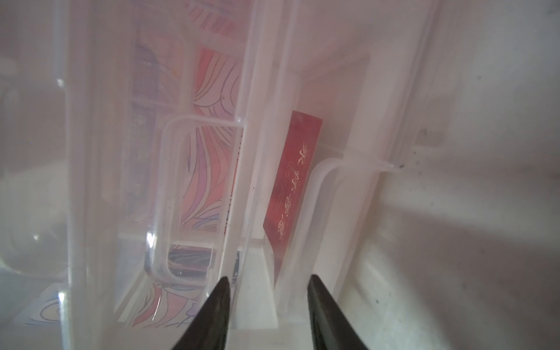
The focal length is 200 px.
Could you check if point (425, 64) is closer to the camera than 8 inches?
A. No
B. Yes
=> B
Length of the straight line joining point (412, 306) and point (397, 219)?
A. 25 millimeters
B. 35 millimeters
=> B
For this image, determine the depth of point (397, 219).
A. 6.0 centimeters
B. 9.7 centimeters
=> B
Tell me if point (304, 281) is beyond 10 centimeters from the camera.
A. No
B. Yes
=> B
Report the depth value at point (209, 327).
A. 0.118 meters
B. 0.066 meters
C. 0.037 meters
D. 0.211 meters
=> B
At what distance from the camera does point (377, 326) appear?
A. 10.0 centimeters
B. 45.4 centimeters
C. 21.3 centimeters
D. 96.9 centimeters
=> A
